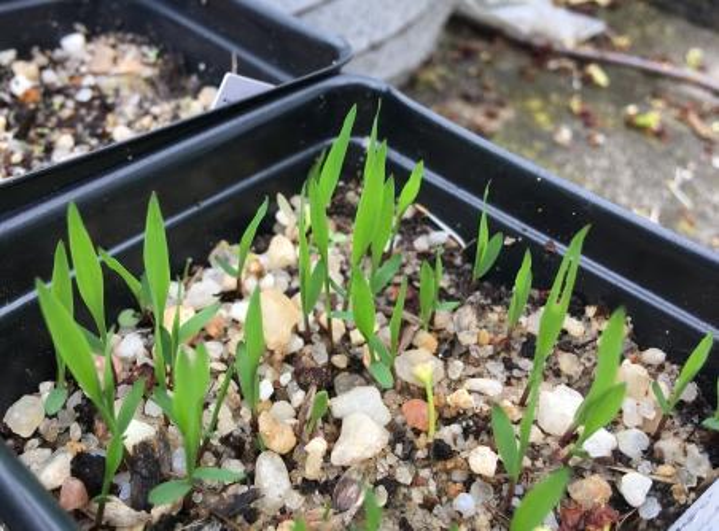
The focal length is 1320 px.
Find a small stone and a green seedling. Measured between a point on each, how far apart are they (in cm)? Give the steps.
Small stone: pixel (277, 318), depth: about 21.1 cm
Green seedling: pixel (89, 379), depth: about 17.5 cm
Gap in the image plane: about 2.4 cm
Depth gap = 21.1 - 17.5 = 3.6 cm
Straight-line distance = sqrt(gap in the image plane^2 + depth gap^2) = sqrt(2.4^2 + 3.6^2) = 4.3 cm
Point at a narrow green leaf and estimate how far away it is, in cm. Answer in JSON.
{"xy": [86, 267], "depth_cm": 18.3}
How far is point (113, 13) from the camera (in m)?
0.296
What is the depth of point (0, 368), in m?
0.198
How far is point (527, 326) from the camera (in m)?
0.219
